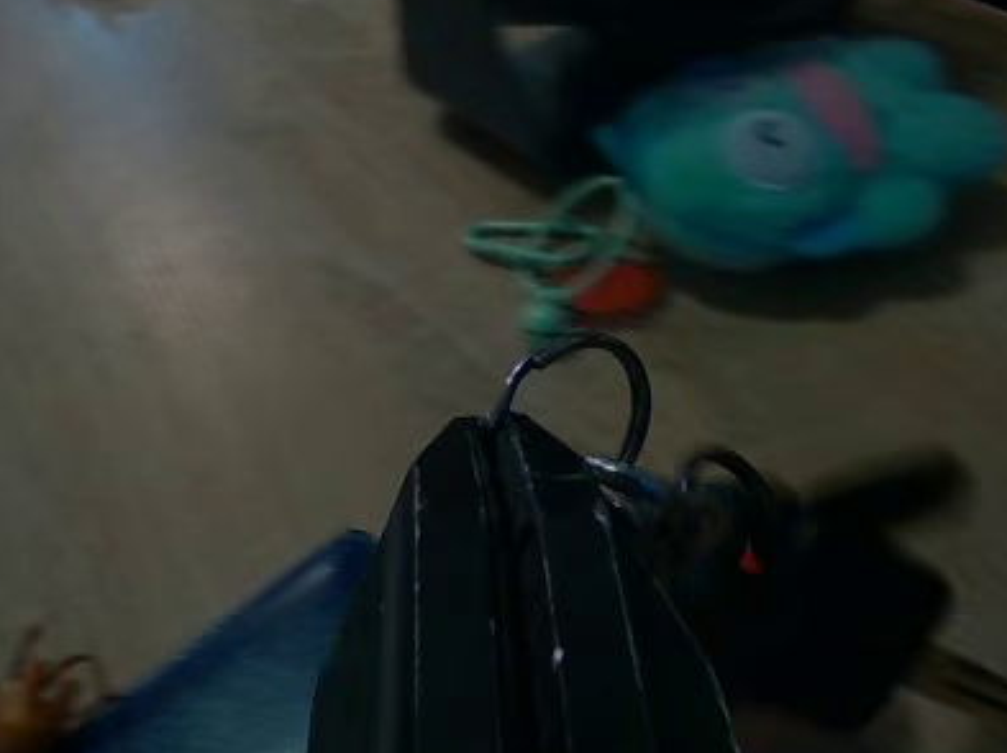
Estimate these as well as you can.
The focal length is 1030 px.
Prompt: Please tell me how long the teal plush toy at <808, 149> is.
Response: 9.4 centimeters

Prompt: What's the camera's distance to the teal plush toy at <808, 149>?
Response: 24.8 centimeters

